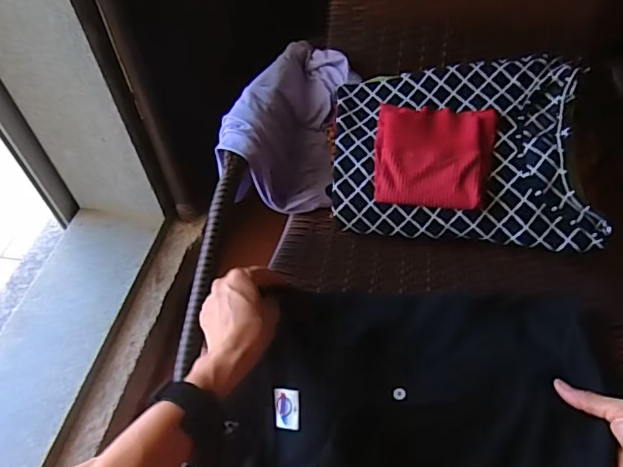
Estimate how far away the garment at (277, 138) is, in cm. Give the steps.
Endpoints: (306, 41), (267, 205)
Physical size ≈ 26.8 cm
Size in the image = √((306 − 267)² + (205 − 41)²) = 169 px
Focal length ≈ 510 px
Distance = focal length × physical size ÷ size in the image = 510 × 26.8 ÷ 169 = 80.9 cm
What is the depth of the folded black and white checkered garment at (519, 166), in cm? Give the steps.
Endpoints: (334, 218), (604, 218)
Physical size ≈ 36.3 cm
Size in the image = 604 − 334 = 270 px
Distance = focal length × physical size ÷ size in the image = 510 × 36.3 ÷ 270 = 68.6 cm
